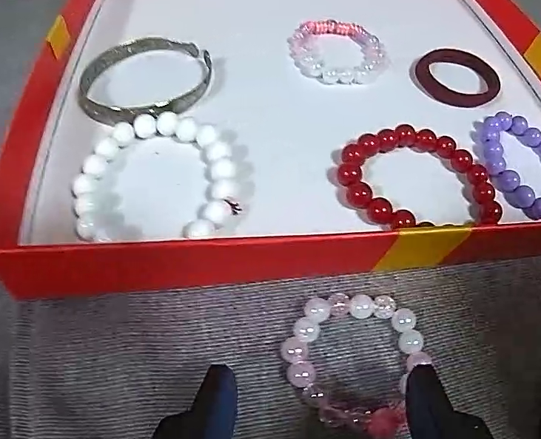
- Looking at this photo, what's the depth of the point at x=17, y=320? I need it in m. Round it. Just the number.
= 0.13
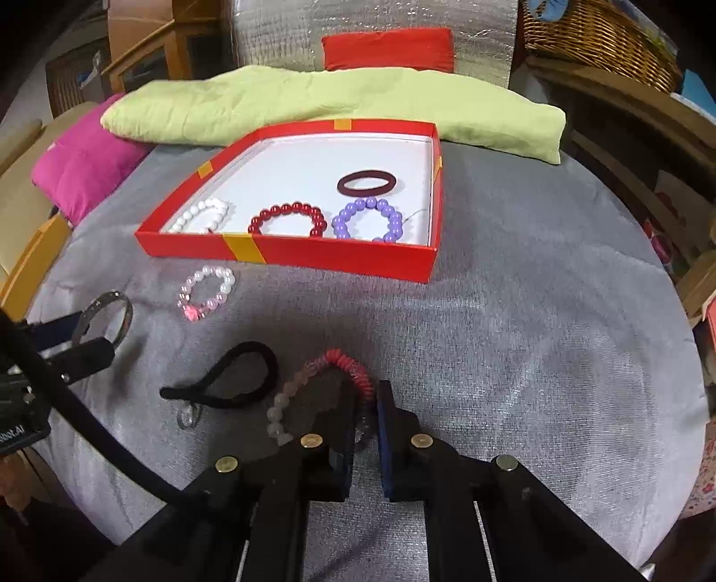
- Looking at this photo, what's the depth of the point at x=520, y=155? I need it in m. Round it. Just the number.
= 0.33
